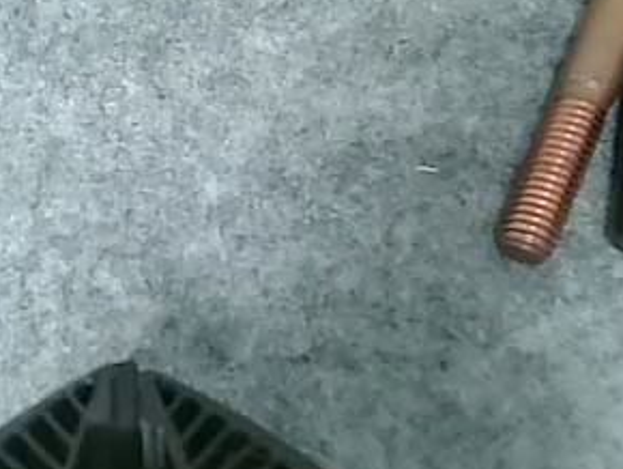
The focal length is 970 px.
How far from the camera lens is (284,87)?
170 millimetres

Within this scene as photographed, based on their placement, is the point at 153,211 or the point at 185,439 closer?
the point at 185,439

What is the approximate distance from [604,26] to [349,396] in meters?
0.07

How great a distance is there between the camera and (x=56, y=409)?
4.64 inches

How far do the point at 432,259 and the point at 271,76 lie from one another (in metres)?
0.04

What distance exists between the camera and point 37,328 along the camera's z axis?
0.505ft

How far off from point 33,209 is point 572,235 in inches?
3.55

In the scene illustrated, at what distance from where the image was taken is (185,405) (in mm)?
120

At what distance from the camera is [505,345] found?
16.1cm

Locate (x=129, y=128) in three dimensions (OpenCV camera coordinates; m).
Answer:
(-0.031, -0.018, 0.165)

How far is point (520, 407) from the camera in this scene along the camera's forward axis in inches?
6.26

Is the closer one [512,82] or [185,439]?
[185,439]

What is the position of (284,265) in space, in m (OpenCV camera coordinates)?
(-0.004, 0.005, 0.161)

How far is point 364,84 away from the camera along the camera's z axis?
17.1cm

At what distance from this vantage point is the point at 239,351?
156 millimetres

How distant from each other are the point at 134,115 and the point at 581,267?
3.11 inches

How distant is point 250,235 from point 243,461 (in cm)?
6.0

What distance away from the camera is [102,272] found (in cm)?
15.8

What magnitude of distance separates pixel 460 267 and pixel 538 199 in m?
0.02

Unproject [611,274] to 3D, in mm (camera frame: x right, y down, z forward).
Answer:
(49, 6, 167)
